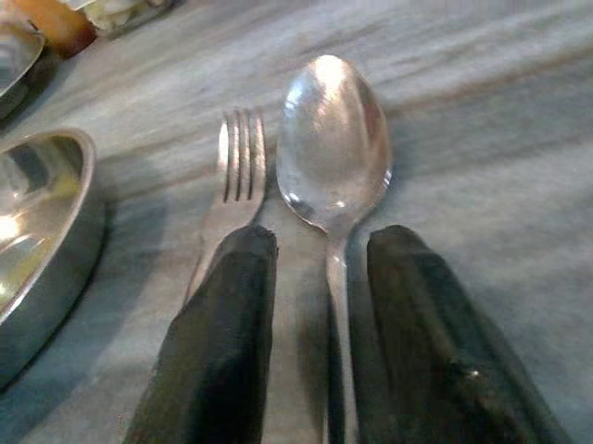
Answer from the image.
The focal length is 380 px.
Quick one: depth of the spoon at pixel 334,148, in inches? Number only.
5.4

hey which is further back, point 538,43 or point 18,30
point 18,30

Which is nearer in depth, point 342,240 or point 438,209?
point 438,209

When you look at this photo, can you tell me which of the two, point 305,362 or point 70,330, is positioned farther away from the camera that took it?
point 70,330

